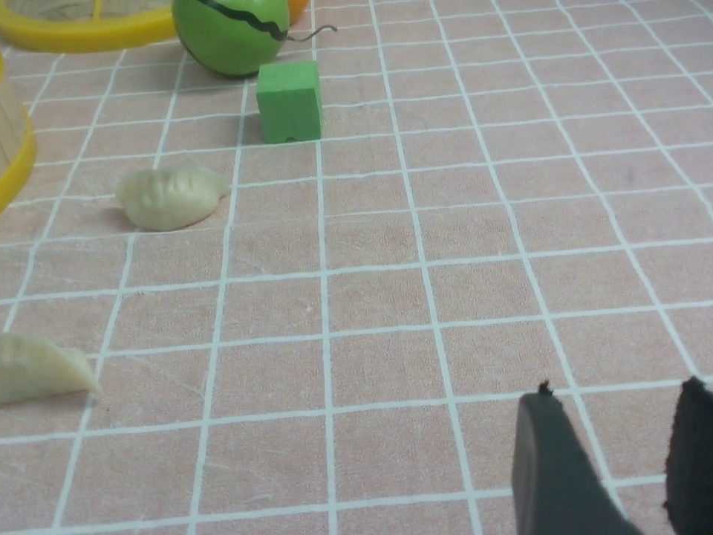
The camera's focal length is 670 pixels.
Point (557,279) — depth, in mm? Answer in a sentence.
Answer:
In this image, the depth of point (557,279) is roughly 311 millimeters.
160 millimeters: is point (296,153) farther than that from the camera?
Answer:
yes
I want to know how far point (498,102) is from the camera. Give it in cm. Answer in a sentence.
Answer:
The camera is separated from point (498,102) by 42.9 centimeters.
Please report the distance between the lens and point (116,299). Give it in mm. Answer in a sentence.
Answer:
Point (116,299) appears at a camera distance of 317 millimeters.
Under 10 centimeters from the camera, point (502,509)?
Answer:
no
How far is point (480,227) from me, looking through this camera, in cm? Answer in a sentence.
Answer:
The depth of point (480,227) is 34.2 centimeters.
